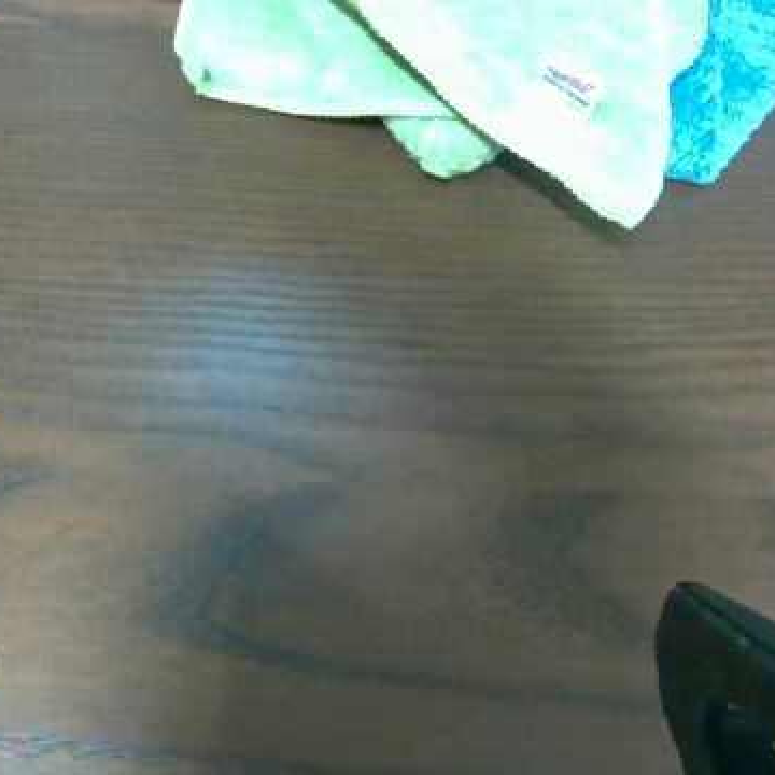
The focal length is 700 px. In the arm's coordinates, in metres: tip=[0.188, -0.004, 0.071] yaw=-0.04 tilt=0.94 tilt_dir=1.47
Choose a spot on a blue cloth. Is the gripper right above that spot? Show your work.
Blue cloth: pixel (767, 33)
Going straight down, the gripper lands at: (274, 696)
Gap right in the picture ≈ 0.178 m
Gap up in the picture ≈ 0.231 m
Picture right, in the arm's axes = (cos(yaw), sin(yaw)) = (cos(-0.04), sin(-0.04)) = (0.999, -0.040)
Picture up, in the arm's axes = (-sin(yaw), cos(yaw)) = (0.040, 0.999)
Move = gap right · picture right + gap up · picture up = 0.178 · (0.999, -0.040) + 0.231 · (0.040, 0.999) = (0.187, 0.224) m
Target = tip + move = (0.188, -0.004) + (0.187, 0.224) = (0.375, 0.220) m
Length of the move = √(0.187² + 0.224²) = 0.292 m
Lined up (within 0.02 m)? 0.292 ≥ 0.02, so no
